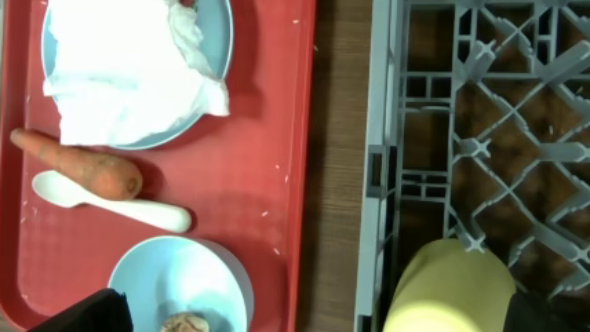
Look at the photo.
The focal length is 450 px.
Prompt: Fingertips to the white spoon at pixel (57, 189): how far (millimetres)? No need to be exact. Leave out the unit.
Response: 384

Prompt: How much lateral travel brings the tool tip in line with the carrot at pixel (105, 172) (millimetres)? No need to be exact.
Response: 170 to the left

Prompt: Is the light-blue bowl at pixel (215, 10) located on the left relative to the gripper in this image?
Response: yes

Prompt: Work out how far left or right the white napkin at pixel (133, 81) is from the claw. In millimetres, please. No need to be exact.
Response: 144 to the left

Prompt: What's the remaining forward stroke to the light-blue bowl at pixel (215, 10) (millimetres)? No need to be exact. Leave out the unit.
Response: 308

